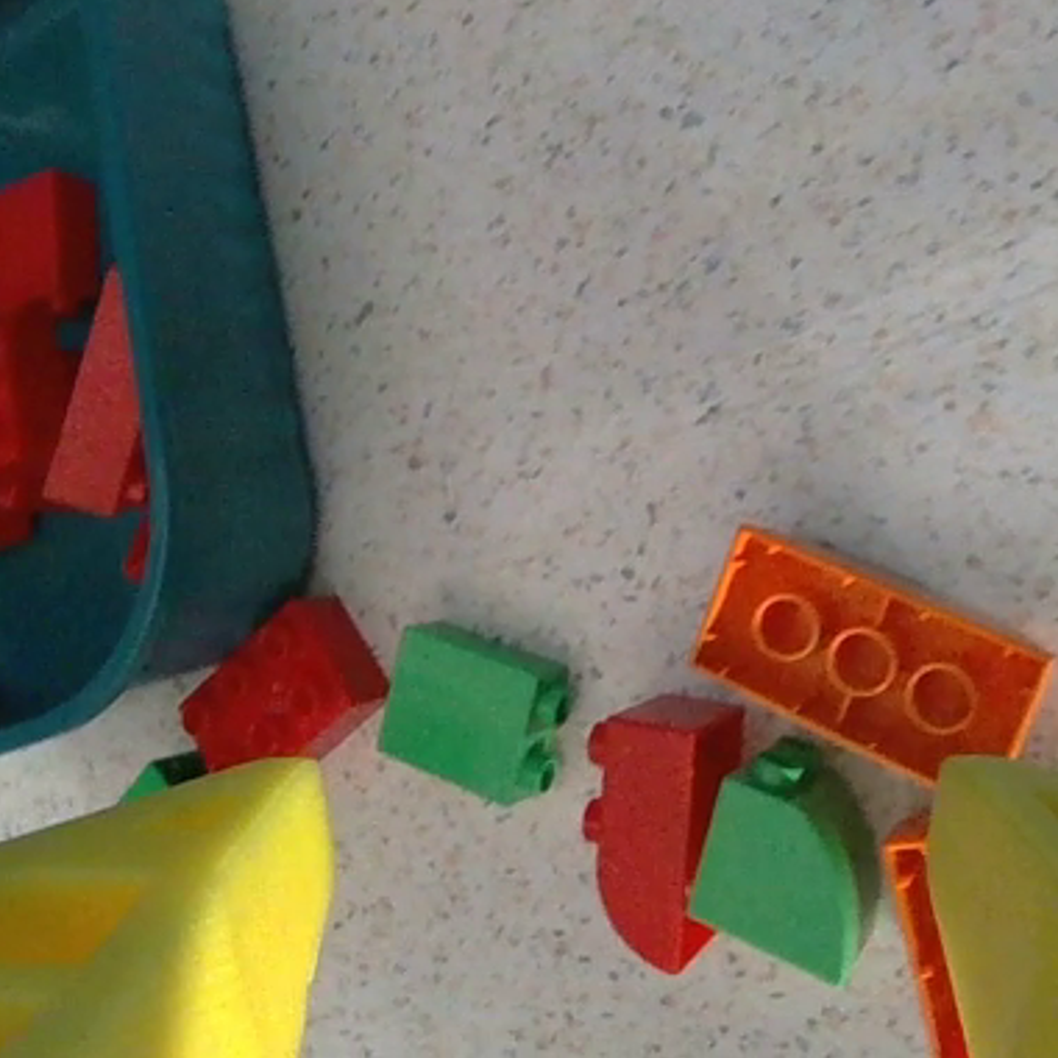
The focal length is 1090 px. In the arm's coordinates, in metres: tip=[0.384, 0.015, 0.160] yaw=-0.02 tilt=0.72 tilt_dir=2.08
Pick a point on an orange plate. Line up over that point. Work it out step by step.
Orange plate: pixel (870, 652)
Going straight down, the gripper lands at: (898, 673)
Offset right in the picture ≈ -0.006 m
Offset up in the picture ≈ 0.004 m
Picture right, in the arm's axes = (cos(yaw), sin(yaw)) = (cos(-0.02), sin(-0.02)) = (1.000, -0.020)
Picture up, in the arm's axes = (-sin(yaw), cos(yaw)) = (0.020, 1.000)
Move = offset right × picture right + offset up × picture up = -0.006 × (1.000, -0.020) + 0.004 × (0.020, 1.000) = (-0.006, 0.004) m
Goal = tip + move = (0.384, 0.015) + (-0.006, 0.004) = (0.378, 0.019) m
Length of the move = √((-0.006)² + 0.004²) = 0.007 m
Lined up before the move (within 0.02 m)? 0.007 < 0.02, so yes
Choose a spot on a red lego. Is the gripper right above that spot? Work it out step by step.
Red lego: pixel (285, 680)
Going straight down, the gripper lands at: (898, 673)
Offset right in the picture ≈ -0.150 m
Offset up in the picture ≈ -0.006 m
Picture right, in the arm's axes = (cos(yaw), sin(yaw)) = (cos(-0.02), sin(-0.02)) = (1.000, -0.020)
Picture up, in the arm's axes = (-sin(yaw), cos(yaw)) = (0.020, 1.000)
Move = offset right × picture right + offset up × picture up = -0.150 × (1.000, -0.020) + (-0.006) × (0.020, 1.000) = (-0.150, -0.003) m
Goal = tip + move = (0.384, 0.015) + (-0.150, -0.003) = (0.234, 0.012) m
Length of the move = √((-0.150)² + (-0.003)²) = 0.150 m
Lined up (within 0.02 m)? 0.150 ≥ 0.02, so no
